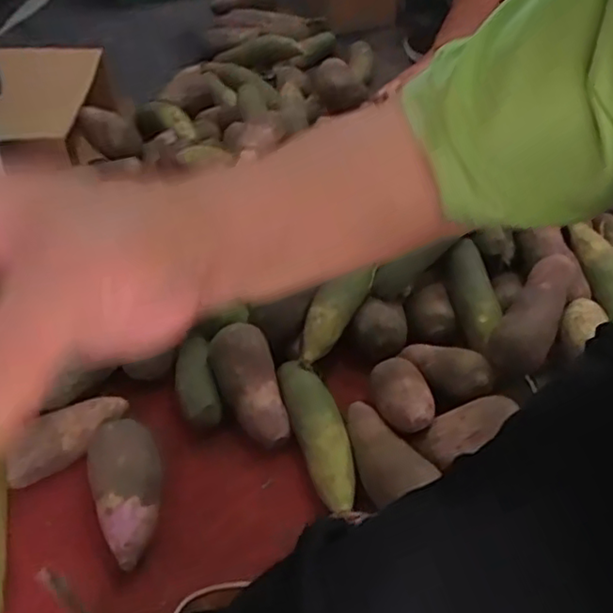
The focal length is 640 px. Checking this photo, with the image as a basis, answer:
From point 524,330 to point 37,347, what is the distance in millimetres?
682

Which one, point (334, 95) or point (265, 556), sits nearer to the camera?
point (265, 556)

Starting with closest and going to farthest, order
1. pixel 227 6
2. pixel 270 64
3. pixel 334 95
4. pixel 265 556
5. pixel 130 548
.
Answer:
pixel 130 548, pixel 265 556, pixel 334 95, pixel 270 64, pixel 227 6

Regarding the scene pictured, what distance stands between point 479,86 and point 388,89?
749 millimetres

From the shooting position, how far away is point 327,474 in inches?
28.62

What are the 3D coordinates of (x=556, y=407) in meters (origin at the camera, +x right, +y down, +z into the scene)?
(0.159, 0.064, 0.404)

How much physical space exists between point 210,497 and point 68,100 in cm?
91.6

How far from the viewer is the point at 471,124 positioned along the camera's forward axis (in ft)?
0.95

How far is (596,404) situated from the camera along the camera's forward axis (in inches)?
15.08

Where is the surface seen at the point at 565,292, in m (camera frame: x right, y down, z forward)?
(0.323, -0.017, 0.795)

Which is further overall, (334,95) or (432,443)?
(334,95)

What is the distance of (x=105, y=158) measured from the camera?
1.18 meters

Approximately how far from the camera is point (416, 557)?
30.7cm

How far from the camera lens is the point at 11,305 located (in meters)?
0.16

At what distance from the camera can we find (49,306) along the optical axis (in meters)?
0.17

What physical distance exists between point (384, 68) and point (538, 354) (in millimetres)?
962

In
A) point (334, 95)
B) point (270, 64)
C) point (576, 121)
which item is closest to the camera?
point (576, 121)

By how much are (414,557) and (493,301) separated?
58.5cm

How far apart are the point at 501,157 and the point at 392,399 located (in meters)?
0.49

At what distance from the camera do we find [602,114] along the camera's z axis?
254 mm

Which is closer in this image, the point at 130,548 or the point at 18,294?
the point at 18,294

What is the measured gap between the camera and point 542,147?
0.917 feet

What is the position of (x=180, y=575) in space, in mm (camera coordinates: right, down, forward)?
(-141, 303, 716)
